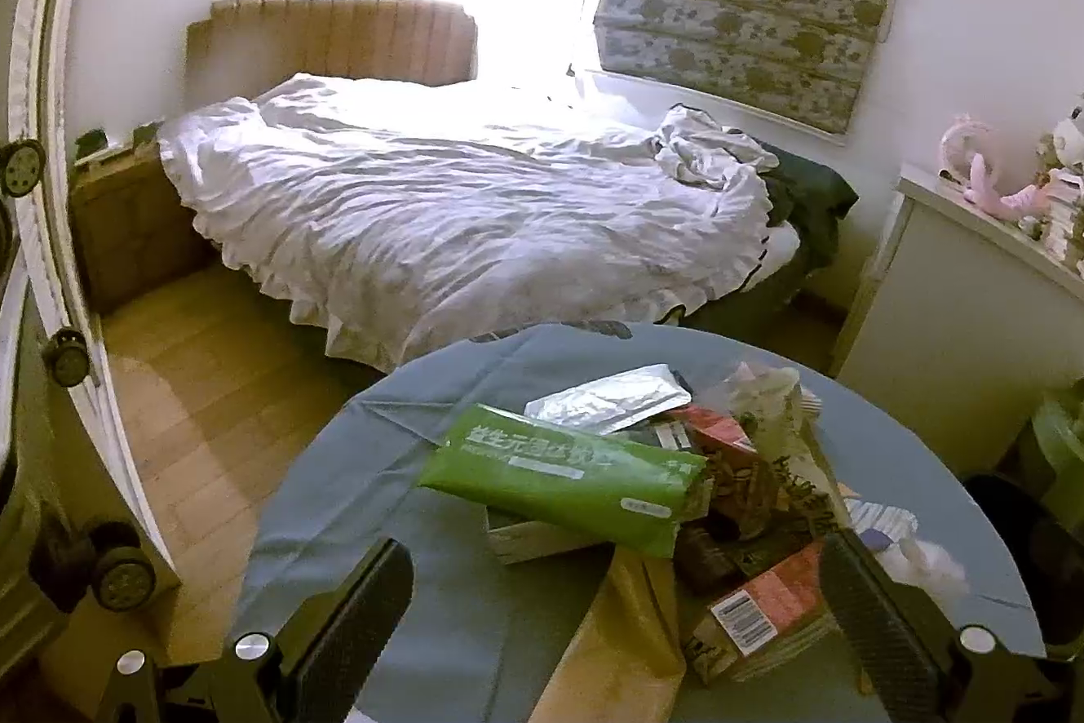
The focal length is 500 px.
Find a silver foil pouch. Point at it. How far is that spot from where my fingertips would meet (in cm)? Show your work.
Where the fingertips would meet: pixel (615, 531), depth ≈ 13.1 cm
Silver foil pouch: pixel (607, 399), depth ≈ 30.0 cm
Ahead = object depth - fingertip depth = 30.0 - 13.1 = 16.9 cm
Right of the fingertips ≈ -0.5 cm
Down from the fingertips ≈ -3.5 cm
Distance = sqrt(ahead^2 + right^2 + down^2) = sqrt(16.9^2 + (-0.5)^2 + (-3.5)^2) = 17.3 cm
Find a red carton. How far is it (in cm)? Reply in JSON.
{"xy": [769, 601], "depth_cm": 22.2}
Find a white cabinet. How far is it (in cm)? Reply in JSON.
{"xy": [1002, 312], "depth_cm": 63.7}
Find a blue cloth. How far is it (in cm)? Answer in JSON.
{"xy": [431, 671], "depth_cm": 20.8}
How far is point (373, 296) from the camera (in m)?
0.761
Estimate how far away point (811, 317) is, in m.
1.924
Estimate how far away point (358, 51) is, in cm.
172.6
